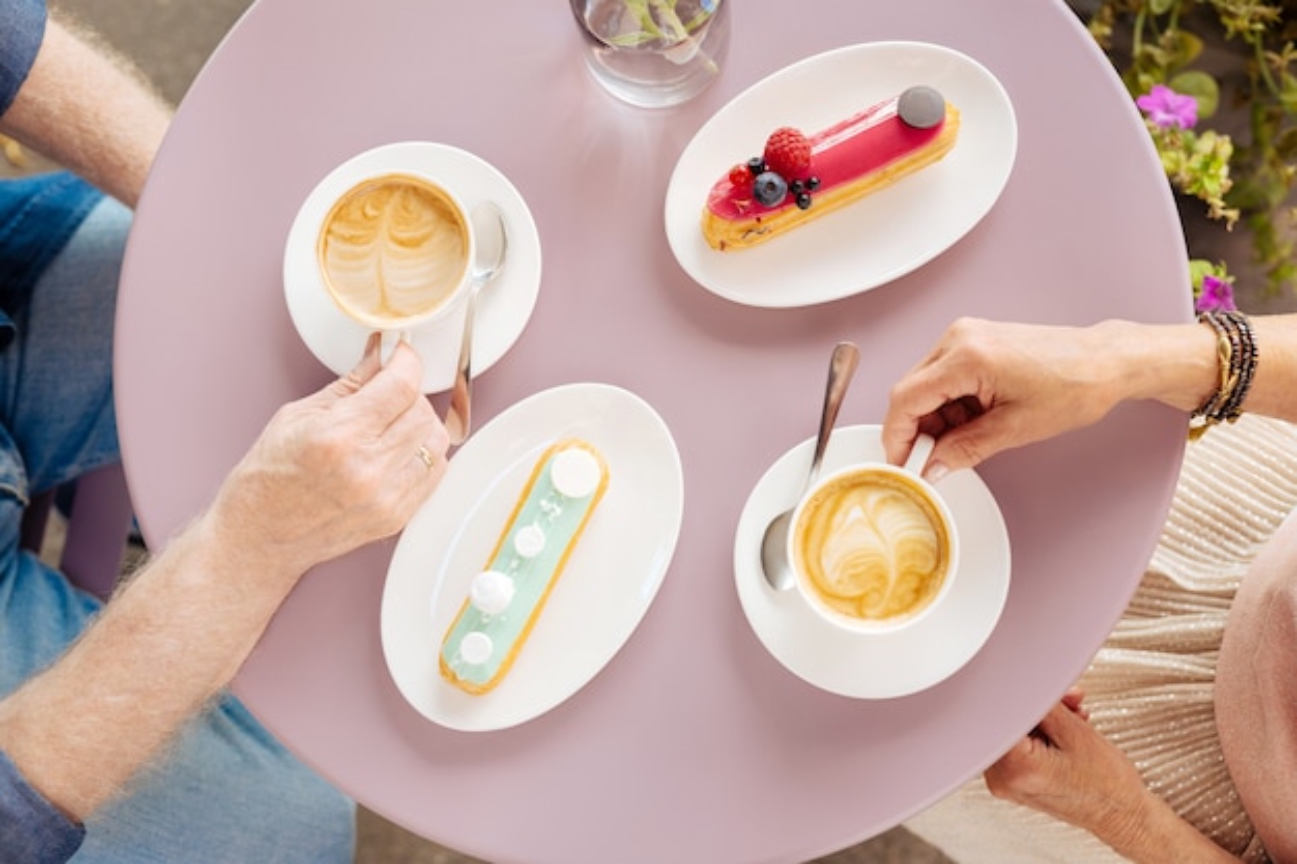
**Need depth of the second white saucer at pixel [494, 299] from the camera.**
About 106.8 cm.

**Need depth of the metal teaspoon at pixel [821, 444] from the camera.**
About 103.9 cm.

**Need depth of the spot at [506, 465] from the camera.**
About 106.0 cm.

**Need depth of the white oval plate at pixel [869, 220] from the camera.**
About 106.9 cm.

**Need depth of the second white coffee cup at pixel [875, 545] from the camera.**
About 101.1 cm.

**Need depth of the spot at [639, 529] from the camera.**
About 105.1 cm.

